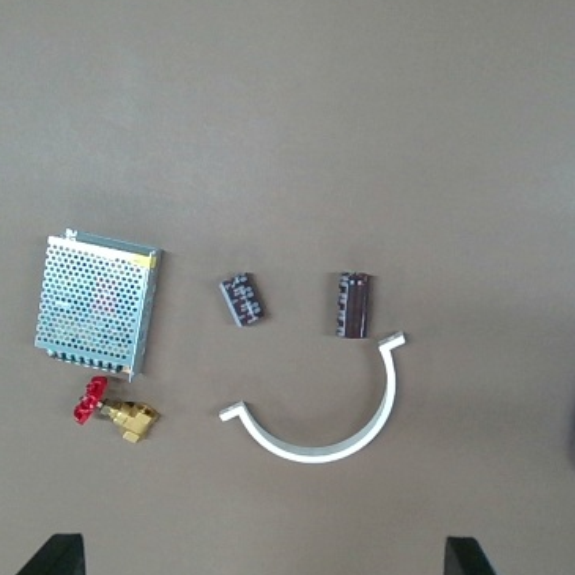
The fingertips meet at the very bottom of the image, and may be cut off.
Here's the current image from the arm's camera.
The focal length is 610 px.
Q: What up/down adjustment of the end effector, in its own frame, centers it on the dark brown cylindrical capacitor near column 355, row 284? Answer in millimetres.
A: 77 millimetres up
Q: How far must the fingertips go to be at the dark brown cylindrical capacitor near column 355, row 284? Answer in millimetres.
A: approx. 437 millimetres
